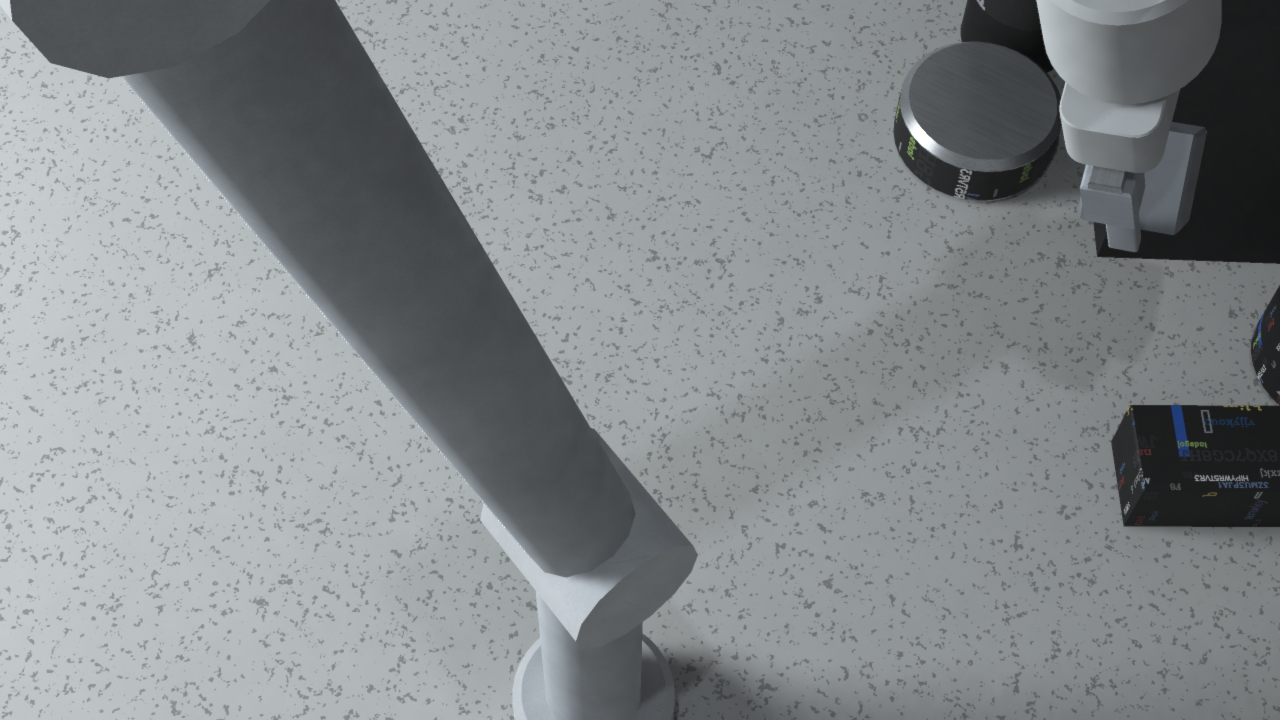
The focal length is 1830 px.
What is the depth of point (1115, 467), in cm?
88.1
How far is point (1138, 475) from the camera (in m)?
0.842
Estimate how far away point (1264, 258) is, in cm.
94.0
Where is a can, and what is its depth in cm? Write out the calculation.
Location: (977, 121)
Endpoints: (958, 198), (997, 44)
Apparent size = √((997 − 958)² + (198 − 44)²) = 159 px
Real size ≈ 8.8 cm
Depth = focal length × real size / apparent size = 1830 × 8.8 / 159 = 101.3 cm
